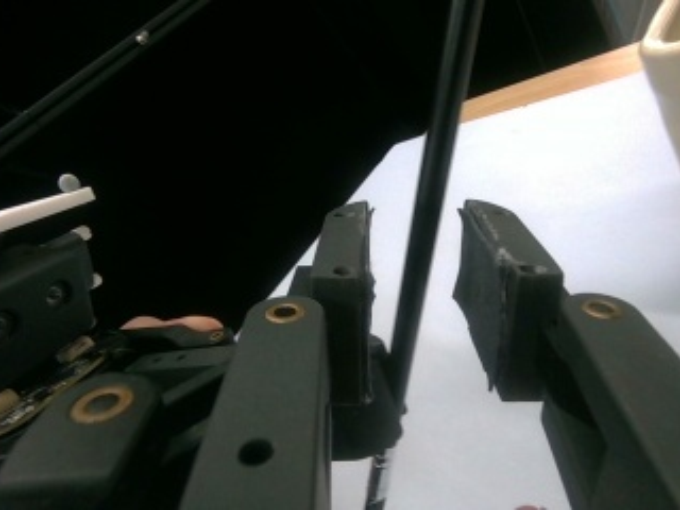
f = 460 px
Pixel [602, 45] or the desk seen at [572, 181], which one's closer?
The desk seen at [572, 181]
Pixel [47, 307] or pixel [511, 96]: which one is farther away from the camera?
Pixel [511, 96]
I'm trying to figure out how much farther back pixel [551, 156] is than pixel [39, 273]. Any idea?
~202 mm
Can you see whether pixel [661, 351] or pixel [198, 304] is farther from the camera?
Pixel [198, 304]
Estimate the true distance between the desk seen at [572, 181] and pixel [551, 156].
~48 mm
